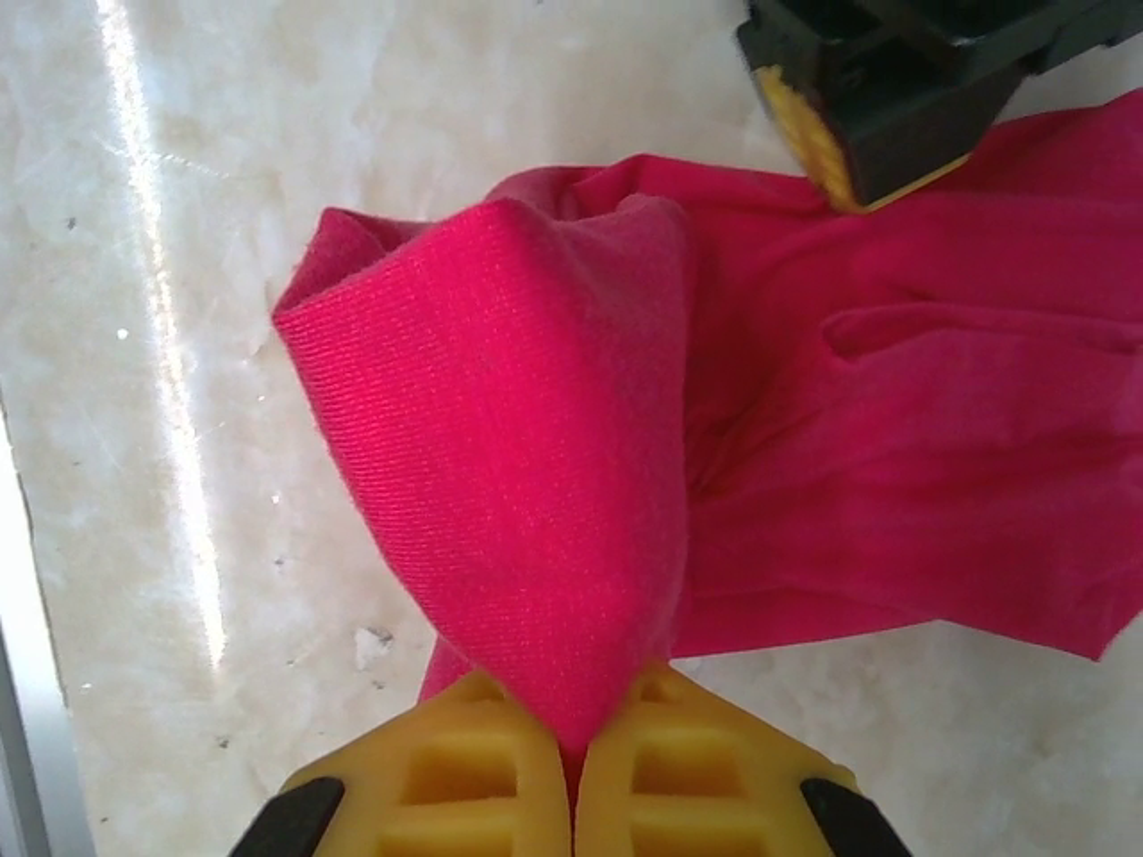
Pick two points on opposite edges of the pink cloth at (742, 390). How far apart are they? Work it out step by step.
Physical size ≈ 16.6 cm
Edges: (700, 166), (790, 642)
Apparent size = √((790 - 700)² + (642 - 166)²) = 484 px
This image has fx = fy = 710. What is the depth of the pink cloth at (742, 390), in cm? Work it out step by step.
Depth = focal length × physical size / apparent size = 710 × 16.6 / 484 = 24.4 cm
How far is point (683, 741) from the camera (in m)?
0.071
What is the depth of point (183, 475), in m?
0.224
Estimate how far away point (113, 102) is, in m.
0.204
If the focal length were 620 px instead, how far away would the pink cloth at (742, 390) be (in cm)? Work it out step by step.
Depth = focal length × physical size / apparent size = 620 × 16.6 / 484 = 21.3 cm
